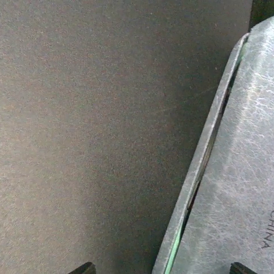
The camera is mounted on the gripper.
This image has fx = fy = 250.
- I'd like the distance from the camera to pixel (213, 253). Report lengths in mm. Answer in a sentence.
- Along the camera's viewing axis, pixel (213, 253) is 102 millimetres out.
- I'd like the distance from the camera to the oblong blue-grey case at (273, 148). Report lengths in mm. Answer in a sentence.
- Along the camera's viewing axis, the oblong blue-grey case at (273, 148) is 108 millimetres out.
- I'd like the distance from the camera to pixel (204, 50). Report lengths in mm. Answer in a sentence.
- Along the camera's viewing axis, pixel (204, 50) is 154 millimetres out.
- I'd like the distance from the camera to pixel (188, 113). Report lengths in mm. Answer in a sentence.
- Along the camera's viewing axis, pixel (188, 113) is 148 millimetres out.
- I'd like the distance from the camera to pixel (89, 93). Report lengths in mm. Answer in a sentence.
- Along the camera's viewing axis, pixel (89, 93) is 139 millimetres out.
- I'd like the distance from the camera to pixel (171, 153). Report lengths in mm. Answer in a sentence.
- Along the camera's viewing axis, pixel (171, 153) is 144 millimetres out.
